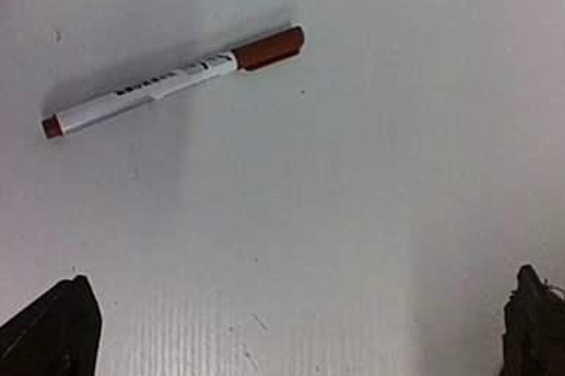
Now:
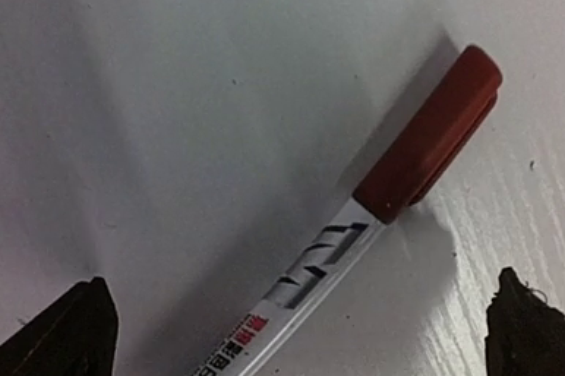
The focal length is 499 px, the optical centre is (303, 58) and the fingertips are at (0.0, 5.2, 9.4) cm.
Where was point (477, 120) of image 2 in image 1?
[287, 52]
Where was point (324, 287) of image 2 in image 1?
[205, 73]
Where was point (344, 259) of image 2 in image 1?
[218, 67]
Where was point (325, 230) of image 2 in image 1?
[215, 54]
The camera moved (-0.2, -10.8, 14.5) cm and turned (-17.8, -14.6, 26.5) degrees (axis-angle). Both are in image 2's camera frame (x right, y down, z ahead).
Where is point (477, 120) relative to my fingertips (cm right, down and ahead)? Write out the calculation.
Match in image 1: (287, 52)
Lens distortion: small
Corrected for the turn = (287, 52) rotated by (17.8, 14.6, -26.5) degrees = (376, -128)
Parallax in y = -128 - 120 = -248 px
Pixels from centre = -128 - 58 = -186 px
Depth = (focal length * move down - pixels from centre * move ahead) / parallax = (499 * (-10.8) - (-186) * 14.5) / (-248) = (-5389.2 - (-2697)) / (-248) = -2692.2 / (-248) = 10.9 cm
Right of the camera: about 4.0 cm
Down from the camera: about 1.4 cm
From the fingertips = (right, down, depth) - fingertips = (4.0, 1.4, 10.9) - (0.0, 5.2, 9.4) = (4.0, -3.8, 1.5) cm
Between the fingers? no
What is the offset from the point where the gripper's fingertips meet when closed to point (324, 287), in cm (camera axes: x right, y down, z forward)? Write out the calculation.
Match in image 1: (205, 73)
Lens distortion: large, but it has little effect on this depth
Corrected for the turn = (205, 73) rotated by (17.8, 14.6, -26.5) degrees = (310, -66)
Parallax in y = -66 - 287 = -353 px
Pixels from centre = -66 - 58 = -124 px
Depth = (focal length * move down - pixels from centre * move ahead) / parallax = (499 * (-10.8) - (-124) * 14.5) / (-353) = (-5389.2 - (-1798)) / (-353) = -3591.2 / (-353) = 10.2 cm
Right of the camera: about 0.5 cm
Down from the camera: about 5.0 cm
From the fingertips = (right, down, depth) - fingertips = (0.5, 5.0, 10.2) - (0.0, 5.2, 9.4) = (0.5, -0.2, 0.8) cm
Between the fingers? maybe
